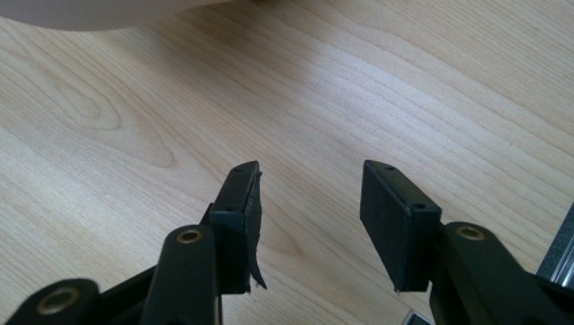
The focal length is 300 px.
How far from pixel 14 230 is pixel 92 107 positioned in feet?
0.24

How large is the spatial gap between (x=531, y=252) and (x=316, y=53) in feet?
0.50

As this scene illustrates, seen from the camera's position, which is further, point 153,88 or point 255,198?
point 153,88

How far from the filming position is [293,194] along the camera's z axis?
15.2cm

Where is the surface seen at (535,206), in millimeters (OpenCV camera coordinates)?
(129, 23, 151)

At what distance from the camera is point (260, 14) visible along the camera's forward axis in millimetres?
168

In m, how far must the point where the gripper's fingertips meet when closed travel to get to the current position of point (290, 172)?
0.04

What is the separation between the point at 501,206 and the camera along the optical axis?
151 mm

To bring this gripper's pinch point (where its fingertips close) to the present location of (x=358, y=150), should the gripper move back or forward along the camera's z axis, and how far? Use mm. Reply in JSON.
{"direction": "forward", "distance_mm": 43}

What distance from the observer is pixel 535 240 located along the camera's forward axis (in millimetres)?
148

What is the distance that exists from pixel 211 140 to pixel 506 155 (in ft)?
0.52

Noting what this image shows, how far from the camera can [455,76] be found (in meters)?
0.16

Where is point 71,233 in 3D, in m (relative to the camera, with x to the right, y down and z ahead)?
(-0.110, 0.036, 0.149)

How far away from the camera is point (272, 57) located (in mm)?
164

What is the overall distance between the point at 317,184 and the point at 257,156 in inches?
1.36

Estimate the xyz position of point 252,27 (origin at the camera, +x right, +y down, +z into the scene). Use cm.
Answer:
(-1.9, -7.6, 16.7)

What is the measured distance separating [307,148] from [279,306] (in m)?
0.08

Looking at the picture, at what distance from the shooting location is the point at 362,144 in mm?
156

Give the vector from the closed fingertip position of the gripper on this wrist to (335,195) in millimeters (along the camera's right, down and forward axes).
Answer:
(16, 11, 40)

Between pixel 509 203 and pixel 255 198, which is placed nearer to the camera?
pixel 255 198

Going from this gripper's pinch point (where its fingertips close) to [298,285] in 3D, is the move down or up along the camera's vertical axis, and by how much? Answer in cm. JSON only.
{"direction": "down", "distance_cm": 5.4}

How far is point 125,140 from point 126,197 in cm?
3.0

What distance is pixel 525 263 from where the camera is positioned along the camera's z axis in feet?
0.48

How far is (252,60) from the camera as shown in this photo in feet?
0.54

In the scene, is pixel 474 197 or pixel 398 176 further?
pixel 474 197
